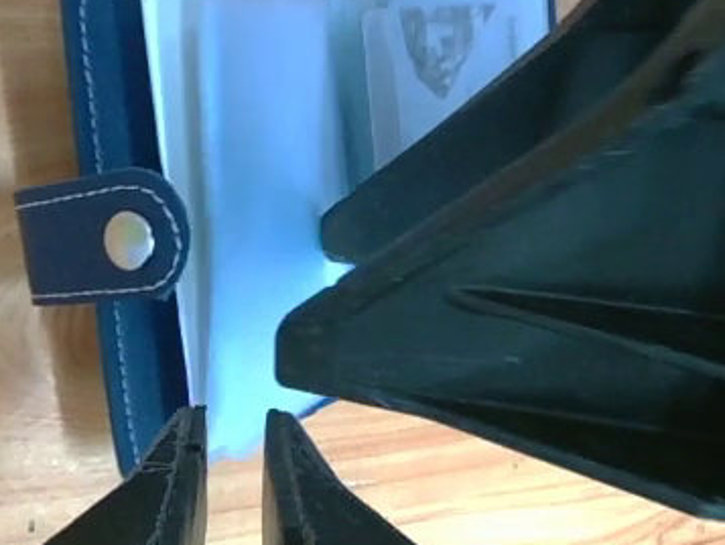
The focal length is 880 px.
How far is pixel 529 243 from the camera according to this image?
0.461ft

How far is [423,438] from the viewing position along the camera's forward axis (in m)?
0.254

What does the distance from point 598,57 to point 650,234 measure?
0.192 ft

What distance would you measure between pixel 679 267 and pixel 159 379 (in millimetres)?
100

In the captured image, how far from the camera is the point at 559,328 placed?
0.141 m

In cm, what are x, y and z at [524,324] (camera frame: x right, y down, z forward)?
(2.6, 0.9, 14.6)

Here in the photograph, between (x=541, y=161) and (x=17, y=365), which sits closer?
(x=541, y=161)

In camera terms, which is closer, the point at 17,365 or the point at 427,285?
the point at 427,285

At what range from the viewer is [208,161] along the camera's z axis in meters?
0.178

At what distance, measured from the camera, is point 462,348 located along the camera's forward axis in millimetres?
150

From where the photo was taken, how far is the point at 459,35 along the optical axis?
0.753 ft

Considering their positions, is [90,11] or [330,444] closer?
[90,11]

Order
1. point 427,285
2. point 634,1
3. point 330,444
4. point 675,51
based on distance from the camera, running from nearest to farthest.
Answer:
1. point 675,51
2. point 427,285
3. point 634,1
4. point 330,444

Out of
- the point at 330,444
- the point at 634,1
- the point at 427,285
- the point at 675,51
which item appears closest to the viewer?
the point at 675,51

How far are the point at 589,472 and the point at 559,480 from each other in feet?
0.498

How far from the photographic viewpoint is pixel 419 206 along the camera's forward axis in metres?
0.200

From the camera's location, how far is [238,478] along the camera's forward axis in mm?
217

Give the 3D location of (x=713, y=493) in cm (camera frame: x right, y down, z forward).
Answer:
(5.3, 3.4, 13.9)

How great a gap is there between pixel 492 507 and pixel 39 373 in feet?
0.493

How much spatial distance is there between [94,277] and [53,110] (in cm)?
5.6

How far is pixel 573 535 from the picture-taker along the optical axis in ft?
0.978

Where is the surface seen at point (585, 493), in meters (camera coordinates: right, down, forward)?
(0.073, 0.074, 0.300)

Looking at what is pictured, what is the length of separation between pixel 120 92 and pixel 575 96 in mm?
91
